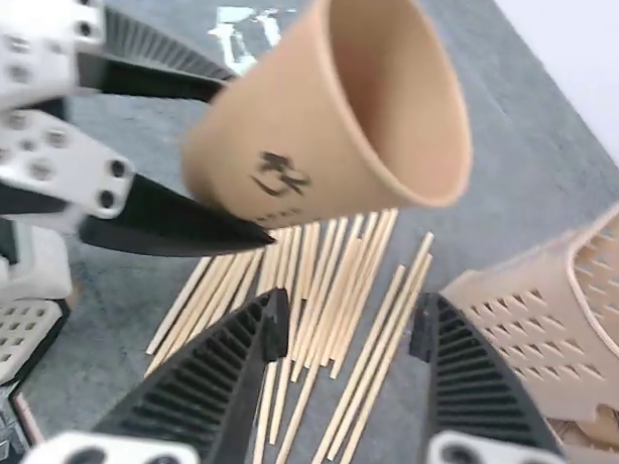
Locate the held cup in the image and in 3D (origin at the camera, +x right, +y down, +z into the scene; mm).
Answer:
[335,138], at (6, -21, 104)

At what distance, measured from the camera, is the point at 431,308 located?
0.389ft

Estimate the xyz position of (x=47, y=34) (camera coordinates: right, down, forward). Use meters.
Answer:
(-0.072, -0.055, 0.127)

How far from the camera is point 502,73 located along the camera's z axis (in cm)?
47.2

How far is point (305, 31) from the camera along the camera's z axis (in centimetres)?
10.2

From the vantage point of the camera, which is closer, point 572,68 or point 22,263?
point 22,263

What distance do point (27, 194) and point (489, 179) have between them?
388mm

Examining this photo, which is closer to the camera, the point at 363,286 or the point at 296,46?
the point at 296,46

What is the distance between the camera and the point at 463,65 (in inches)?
18.15

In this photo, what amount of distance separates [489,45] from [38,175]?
1.572 ft

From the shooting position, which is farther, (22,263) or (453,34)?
(453,34)

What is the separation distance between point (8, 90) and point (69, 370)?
0.24m

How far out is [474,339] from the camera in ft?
0.34

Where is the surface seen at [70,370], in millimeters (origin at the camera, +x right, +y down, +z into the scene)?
(-154, 90, 300)

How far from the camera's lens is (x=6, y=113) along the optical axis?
117 millimetres

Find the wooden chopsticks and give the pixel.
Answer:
(324, 290)

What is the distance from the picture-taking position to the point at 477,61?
0.47m

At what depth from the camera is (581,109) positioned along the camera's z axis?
1.566ft

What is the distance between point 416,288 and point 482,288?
0.207 feet
